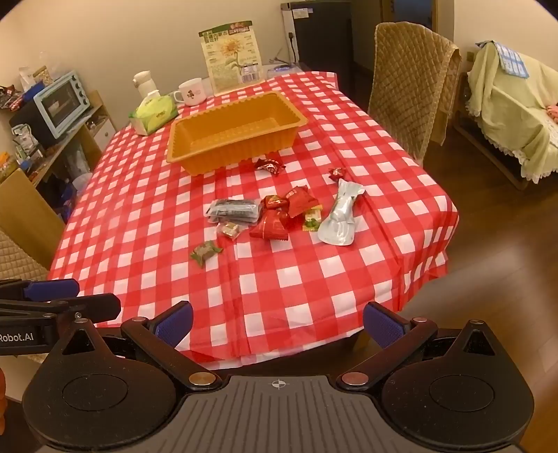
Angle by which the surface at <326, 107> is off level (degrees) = 0°
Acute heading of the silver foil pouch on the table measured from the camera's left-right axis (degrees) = 69°
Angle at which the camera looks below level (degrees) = 49°
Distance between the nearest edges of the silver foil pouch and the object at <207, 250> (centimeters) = 13.8 centimeters
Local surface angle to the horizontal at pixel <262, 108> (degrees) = 76°
